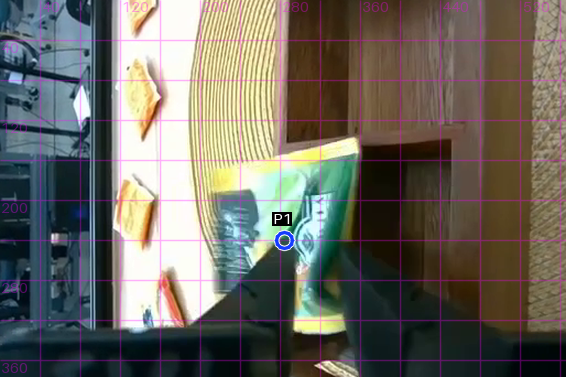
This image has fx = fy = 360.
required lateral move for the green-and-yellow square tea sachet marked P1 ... left
